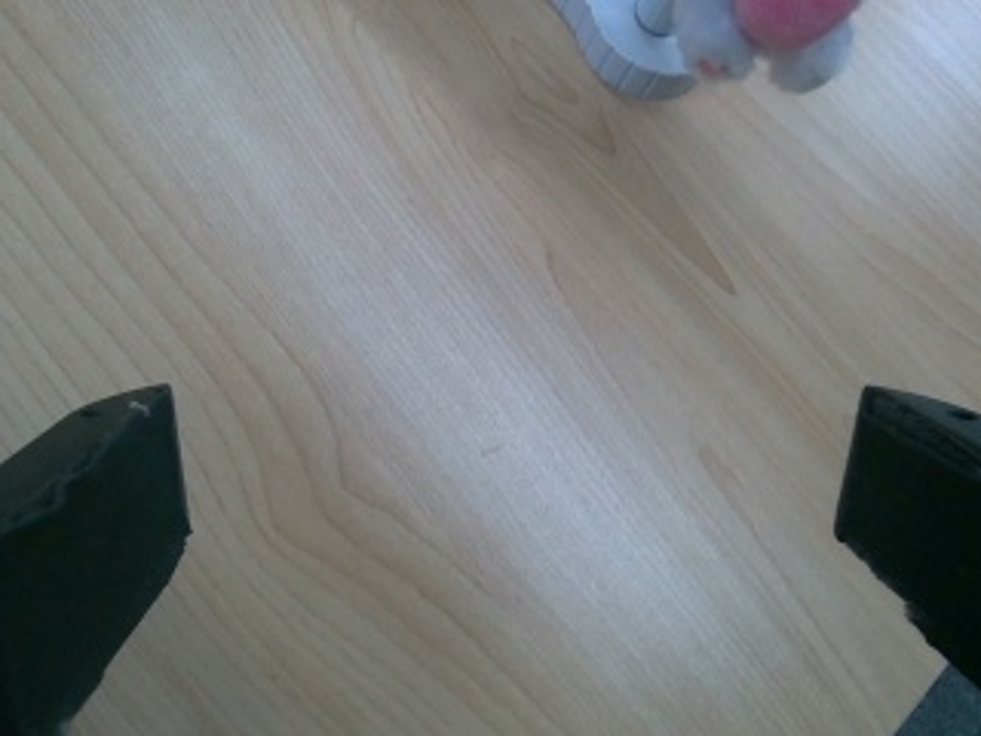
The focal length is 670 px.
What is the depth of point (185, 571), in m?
0.207
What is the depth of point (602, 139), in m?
0.263
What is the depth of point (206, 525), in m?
0.210
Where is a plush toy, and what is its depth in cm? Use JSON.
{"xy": [795, 32], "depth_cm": 17.9}
